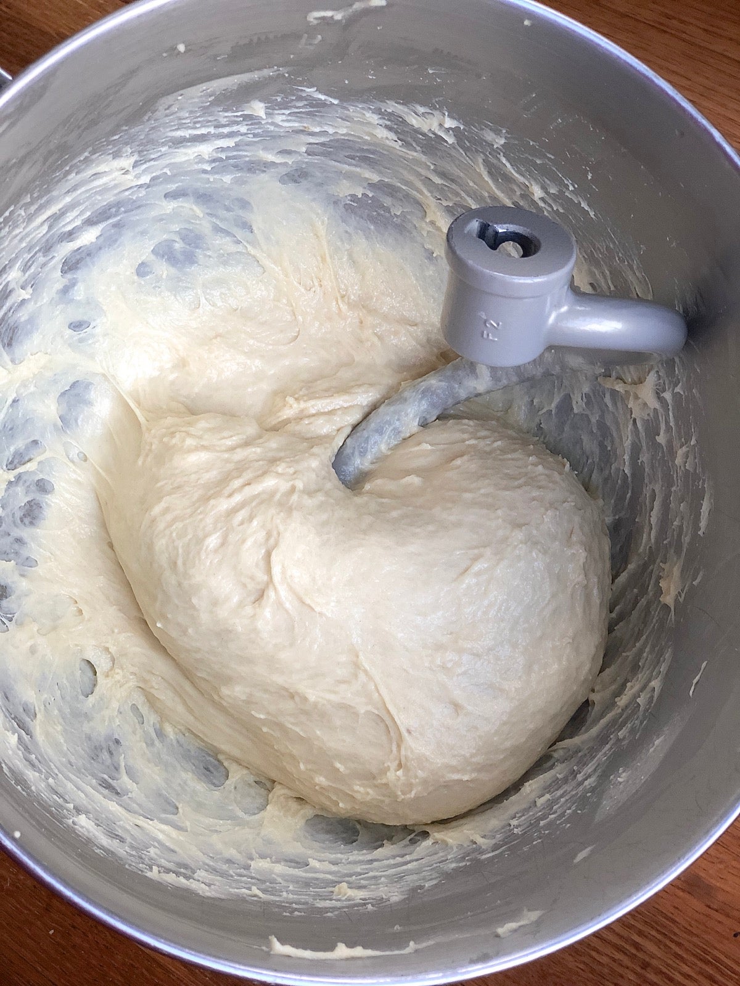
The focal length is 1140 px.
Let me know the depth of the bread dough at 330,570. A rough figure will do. The bread dough at 330,570 has a depth from the camera of 35 cm.
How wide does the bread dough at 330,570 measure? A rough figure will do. The true width of the bread dough at 330,570 is 18 cm.
